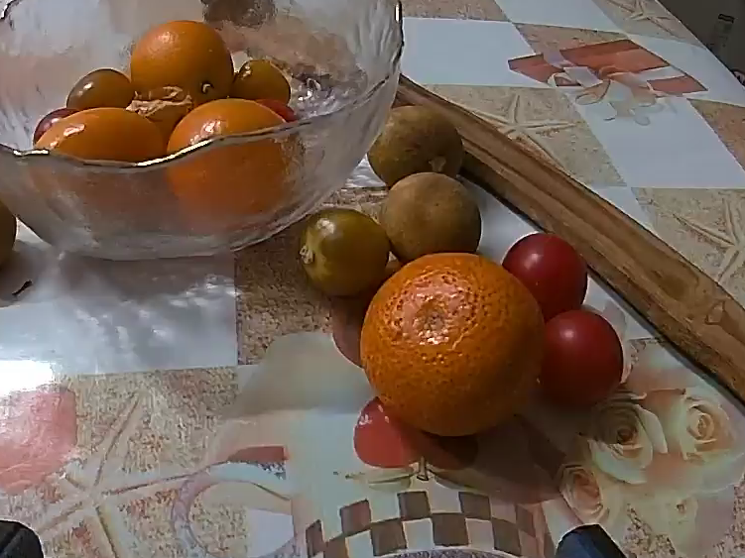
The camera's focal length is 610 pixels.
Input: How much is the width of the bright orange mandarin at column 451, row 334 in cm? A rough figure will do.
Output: 4 centimeters.
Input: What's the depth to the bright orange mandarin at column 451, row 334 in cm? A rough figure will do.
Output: 11 centimeters.
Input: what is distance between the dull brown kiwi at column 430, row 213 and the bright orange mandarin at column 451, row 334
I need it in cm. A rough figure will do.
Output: 4 centimeters.
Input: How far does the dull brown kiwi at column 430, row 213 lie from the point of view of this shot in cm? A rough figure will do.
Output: 14 centimeters.
